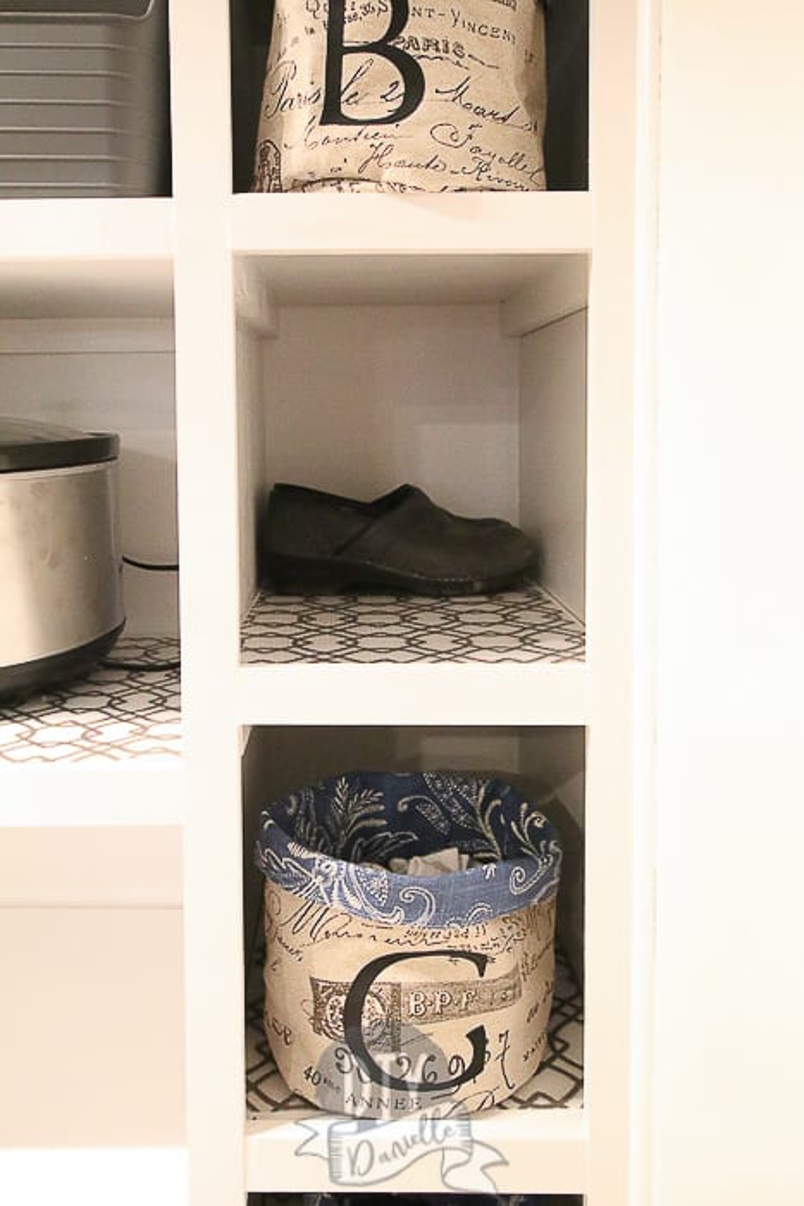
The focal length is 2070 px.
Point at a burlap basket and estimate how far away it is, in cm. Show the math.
Position in the image: (408, 941)
Edge pixels: (405, 1113), (412, 776)
Size in pixels = sqrt((412 - 405)^2 + (1113 - 776)^2) = 337 px
Physical size: about 28.6 cm
Depth = focal length * physical size / size in pixels = 2070 * 28.6 / 337 = 175.7 cm
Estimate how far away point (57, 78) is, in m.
1.69
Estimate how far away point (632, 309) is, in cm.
166.7
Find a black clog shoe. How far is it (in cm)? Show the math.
Position in the image: (388, 545)
Edge pixels: (264, 534), (536, 559)
Size in pixels = sqrt((536 - 264)^2 + (559 - 534)^2) = 273 px
Physical size: about 26.6 cm
Depth = focal length * physical size / size in pixels = 2070 * 26.6 / 273 = 201.7 cm
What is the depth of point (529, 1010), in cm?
177.9
